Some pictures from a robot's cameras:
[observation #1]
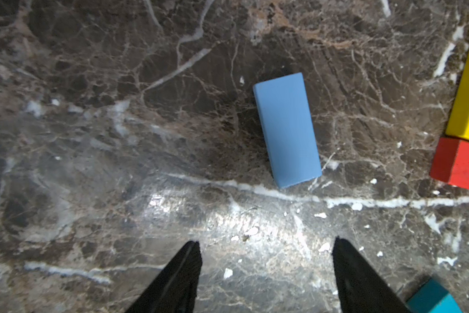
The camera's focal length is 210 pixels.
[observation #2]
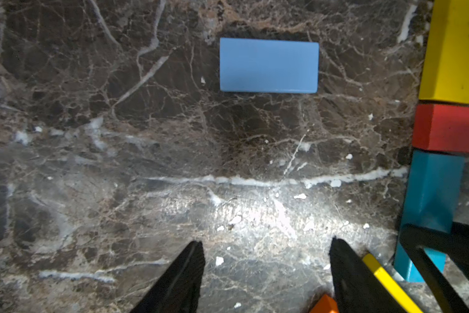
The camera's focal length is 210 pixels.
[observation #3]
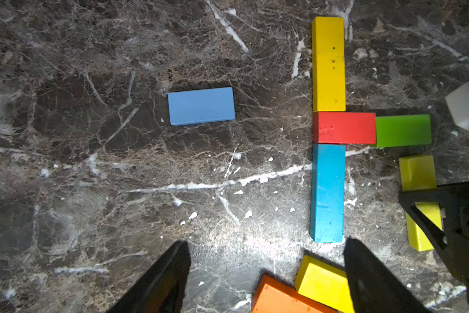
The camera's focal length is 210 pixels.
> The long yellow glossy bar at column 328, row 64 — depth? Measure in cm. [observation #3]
Approximately 21.0 cm.
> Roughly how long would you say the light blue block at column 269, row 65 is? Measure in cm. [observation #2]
Looks like 6.0 cm.
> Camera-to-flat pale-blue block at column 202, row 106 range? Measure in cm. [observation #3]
I'd say 19.9 cm.
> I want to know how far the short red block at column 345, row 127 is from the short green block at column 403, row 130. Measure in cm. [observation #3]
I get 6.2 cm.
